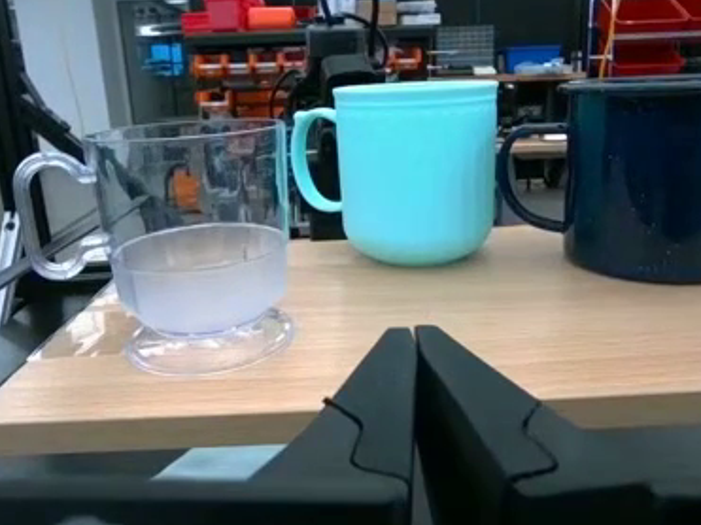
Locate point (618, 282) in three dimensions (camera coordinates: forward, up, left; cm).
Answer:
(30.0, -1.0, -13.2)

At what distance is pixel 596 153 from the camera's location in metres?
0.300

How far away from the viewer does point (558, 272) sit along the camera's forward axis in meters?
0.316

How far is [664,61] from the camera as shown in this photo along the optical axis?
3.229 metres

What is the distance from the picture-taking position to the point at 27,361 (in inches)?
9.48

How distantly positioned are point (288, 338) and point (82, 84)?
461.4cm

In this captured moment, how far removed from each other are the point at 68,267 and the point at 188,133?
67 mm

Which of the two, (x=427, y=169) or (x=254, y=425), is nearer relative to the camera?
(x=254, y=425)

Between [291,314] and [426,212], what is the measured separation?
0.302 feet

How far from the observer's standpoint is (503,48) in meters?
3.723

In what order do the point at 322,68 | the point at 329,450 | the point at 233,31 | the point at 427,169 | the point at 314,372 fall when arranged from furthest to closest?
the point at 233,31
the point at 322,68
the point at 427,169
the point at 314,372
the point at 329,450

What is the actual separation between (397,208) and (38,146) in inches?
22.68

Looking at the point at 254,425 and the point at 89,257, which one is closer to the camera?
the point at 254,425

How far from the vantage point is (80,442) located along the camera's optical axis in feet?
0.658

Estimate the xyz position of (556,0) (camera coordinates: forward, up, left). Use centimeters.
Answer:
(364.4, 159.1, -125.2)

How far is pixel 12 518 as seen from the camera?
0.115ft

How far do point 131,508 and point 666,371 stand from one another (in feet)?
0.722

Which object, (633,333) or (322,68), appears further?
(322,68)

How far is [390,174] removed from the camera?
0.314 m

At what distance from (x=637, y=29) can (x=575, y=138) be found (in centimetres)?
337.2

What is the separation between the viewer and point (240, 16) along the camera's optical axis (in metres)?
2.329

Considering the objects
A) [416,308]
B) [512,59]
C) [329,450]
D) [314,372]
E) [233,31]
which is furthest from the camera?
[512,59]

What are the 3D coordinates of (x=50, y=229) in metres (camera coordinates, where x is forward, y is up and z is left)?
(0.762, 0.042, 0.378)
